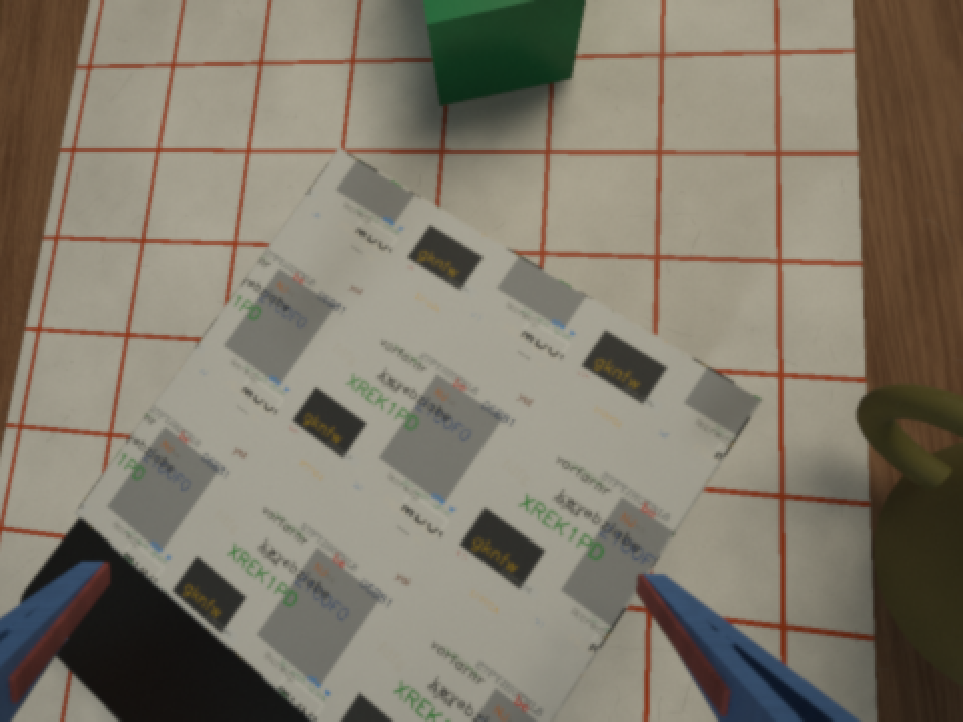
Query: In the tool frame, what's the up-or-down component of the offset to the box located at [414, 466] from the tool axis?
Result: I'd say 0.007 m up.
Query: In the tool frame, what's the up-or-down component of the offset to the point at [322, 432] from the tool axis?
Result: I'd say 0.014 m up.
Query: In the tool frame, what's the up-or-down component of the offset to the point at [191, 716] from the tool axis?
Result: I'd say 0.112 m down.
Query: In the tool frame, what's the up-or-down component of the offset to the point at [837, 307] from the tool axis?
Result: I'd say 0.037 m up.
Query: Tell me the sideways distance I'd have to cover to line up with the box located at [414, 466].
Result: 0.009 m to the right to line up with the box located at [414, 466].
Query: How much left-right adjustment before the fingers are lined up with the point at [837, 307]?
Result: 0.168 m to the right to line up with the point at [837, 307].
